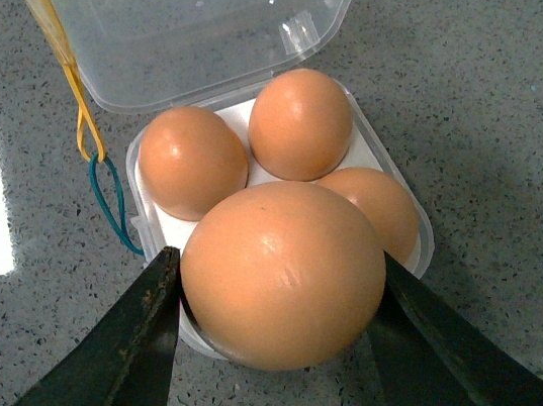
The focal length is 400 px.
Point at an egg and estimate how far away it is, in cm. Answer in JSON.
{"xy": [282, 265], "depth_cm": 7.4}
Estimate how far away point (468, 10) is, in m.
0.245
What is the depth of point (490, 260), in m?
0.177
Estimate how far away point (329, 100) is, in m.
0.150
